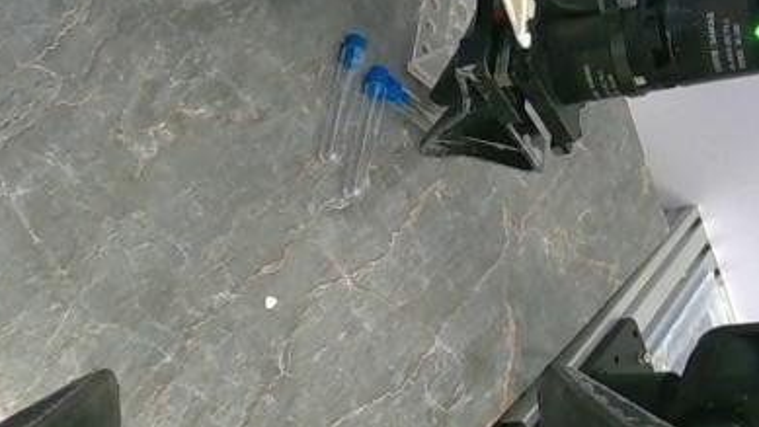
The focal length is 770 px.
Along the gripper's pointing direction, the blue-capped tube at (x=346, y=90) lies ahead of the fingertips by 30 centimeters.
